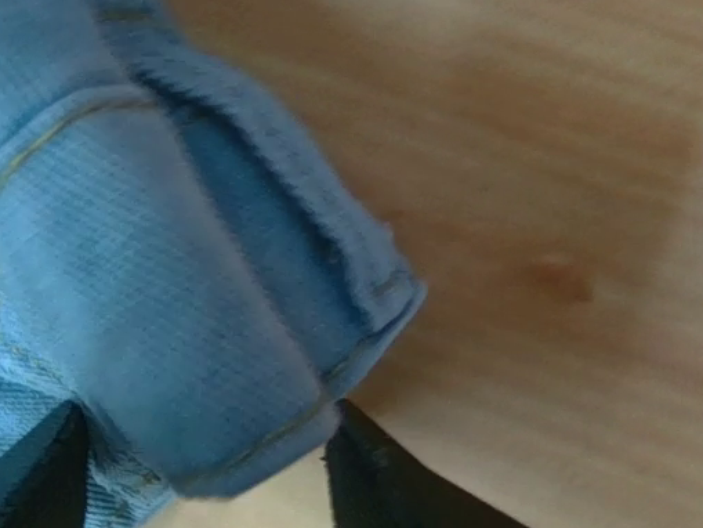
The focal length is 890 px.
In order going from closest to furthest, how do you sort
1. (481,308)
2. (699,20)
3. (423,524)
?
(423,524), (699,20), (481,308)

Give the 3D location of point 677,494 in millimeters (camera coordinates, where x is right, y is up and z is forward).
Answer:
(49, -36, 144)

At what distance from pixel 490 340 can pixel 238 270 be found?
1.63 inches

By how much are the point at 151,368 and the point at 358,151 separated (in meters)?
0.04

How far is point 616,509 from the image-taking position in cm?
14.8

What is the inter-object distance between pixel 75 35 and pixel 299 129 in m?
0.04

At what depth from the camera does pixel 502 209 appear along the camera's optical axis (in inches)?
5.24

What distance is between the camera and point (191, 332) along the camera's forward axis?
0.12 metres

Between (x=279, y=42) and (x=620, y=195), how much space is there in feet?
0.17

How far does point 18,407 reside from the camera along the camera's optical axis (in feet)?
0.51

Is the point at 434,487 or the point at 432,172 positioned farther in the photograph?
the point at 432,172

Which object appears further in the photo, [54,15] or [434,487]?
[54,15]

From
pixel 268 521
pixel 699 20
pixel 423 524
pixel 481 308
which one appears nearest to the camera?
pixel 423 524

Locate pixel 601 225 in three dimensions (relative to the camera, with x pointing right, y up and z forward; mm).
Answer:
(34, 5, 131)

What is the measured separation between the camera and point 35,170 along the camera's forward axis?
123 millimetres

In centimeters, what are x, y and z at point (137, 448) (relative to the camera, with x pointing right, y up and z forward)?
(-3.2, -2.8, 12.9)

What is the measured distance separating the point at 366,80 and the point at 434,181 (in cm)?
1.8

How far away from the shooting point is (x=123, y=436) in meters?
0.13

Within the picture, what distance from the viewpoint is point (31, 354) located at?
147 mm

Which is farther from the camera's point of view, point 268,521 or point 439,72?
point 268,521

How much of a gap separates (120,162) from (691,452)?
0.10m

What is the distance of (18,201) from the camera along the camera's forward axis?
0.12 metres

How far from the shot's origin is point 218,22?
0.13 m
